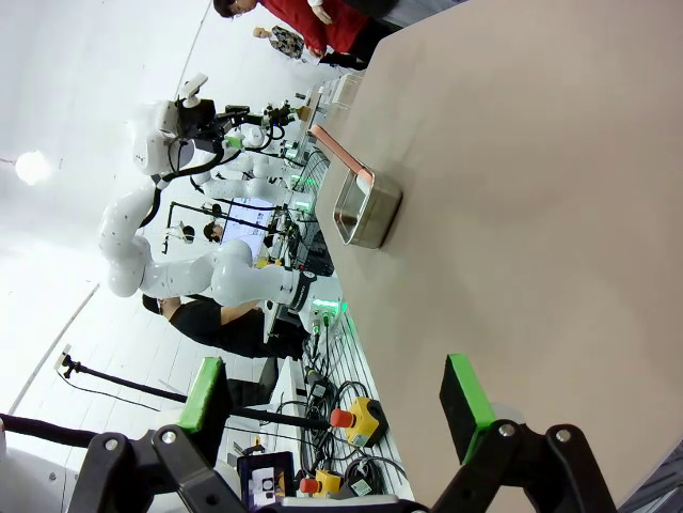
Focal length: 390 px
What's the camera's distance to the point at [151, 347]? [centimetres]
approximately 361.3 centimetres

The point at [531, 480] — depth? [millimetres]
approximately 87 millimetres

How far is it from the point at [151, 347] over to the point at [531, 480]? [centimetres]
approximately 416.5 centimetres

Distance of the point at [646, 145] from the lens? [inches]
approximately 8.1 inches

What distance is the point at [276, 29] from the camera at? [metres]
approximately 4.273 metres

